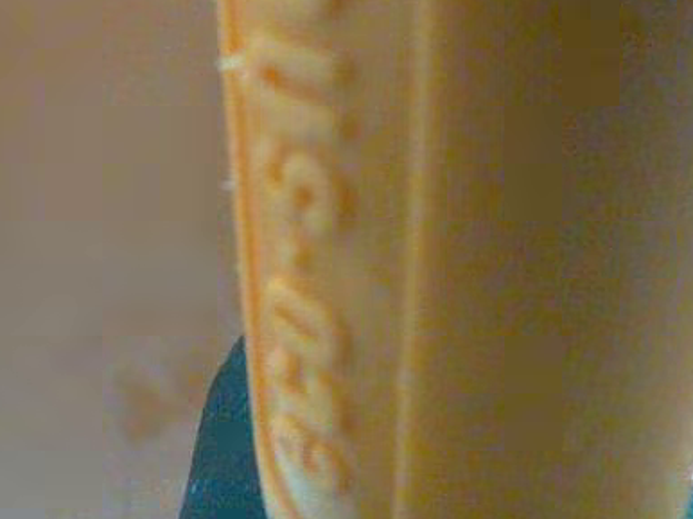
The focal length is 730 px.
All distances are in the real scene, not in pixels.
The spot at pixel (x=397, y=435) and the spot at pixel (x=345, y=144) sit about 2.6 centimetres from each other.
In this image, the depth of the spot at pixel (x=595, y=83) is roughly 4.4 centimetres.
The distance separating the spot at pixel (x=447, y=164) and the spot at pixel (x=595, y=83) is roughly 1.1 centimetres.
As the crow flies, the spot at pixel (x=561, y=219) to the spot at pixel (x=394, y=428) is 2.4 centimetres.
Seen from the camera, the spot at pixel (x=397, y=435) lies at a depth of 6.3 centimetres.
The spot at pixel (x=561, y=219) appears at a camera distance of 4.9 centimetres.
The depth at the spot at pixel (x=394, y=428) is 6.3 centimetres.
